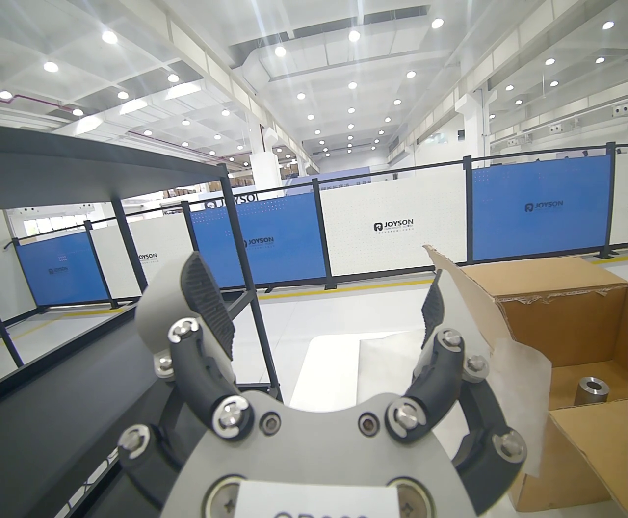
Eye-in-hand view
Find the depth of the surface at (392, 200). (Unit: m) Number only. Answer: 2.29
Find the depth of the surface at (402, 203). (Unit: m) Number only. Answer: 2.28
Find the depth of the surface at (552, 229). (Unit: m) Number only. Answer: 2.17
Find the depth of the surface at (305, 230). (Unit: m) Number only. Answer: 2.48
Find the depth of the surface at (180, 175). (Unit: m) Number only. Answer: 0.52
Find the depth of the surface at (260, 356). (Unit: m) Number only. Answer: 1.53
